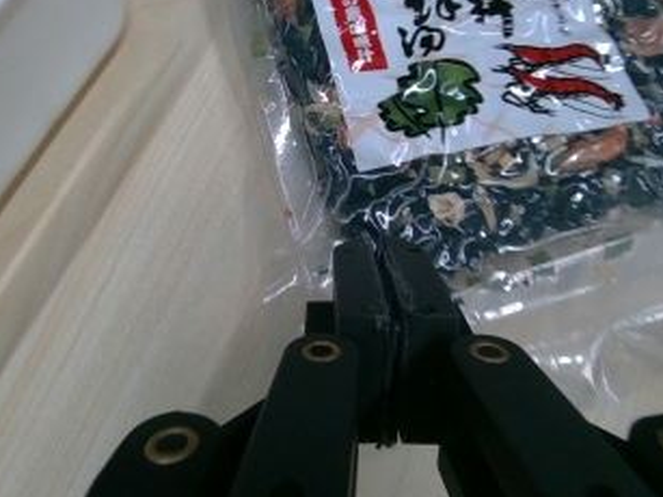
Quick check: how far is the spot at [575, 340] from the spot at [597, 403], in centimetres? 1.9 centimetres.
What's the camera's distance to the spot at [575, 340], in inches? 5.7 inches.
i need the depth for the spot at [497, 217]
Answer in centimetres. 14.2 centimetres.
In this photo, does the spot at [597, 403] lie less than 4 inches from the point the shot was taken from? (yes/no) No.
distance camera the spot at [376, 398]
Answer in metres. 0.080 metres.
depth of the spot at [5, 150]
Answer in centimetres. 14.0 centimetres.
